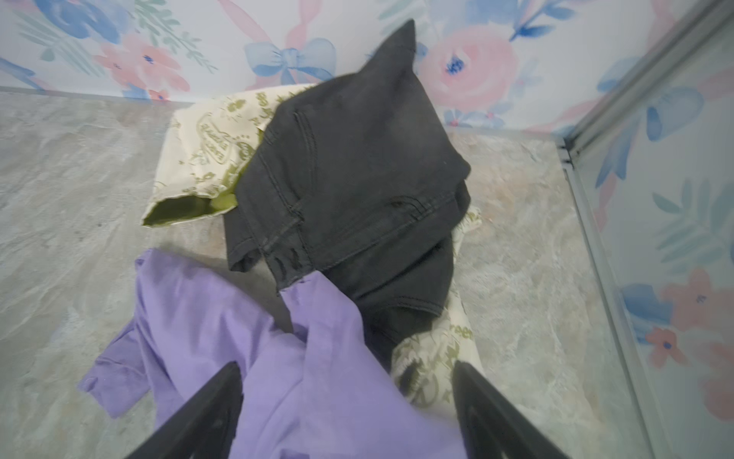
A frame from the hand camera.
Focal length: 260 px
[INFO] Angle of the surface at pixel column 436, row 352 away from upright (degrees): 82 degrees
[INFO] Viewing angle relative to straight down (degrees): 25 degrees
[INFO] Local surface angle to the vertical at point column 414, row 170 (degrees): 68 degrees
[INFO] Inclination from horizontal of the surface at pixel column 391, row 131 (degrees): 12 degrees
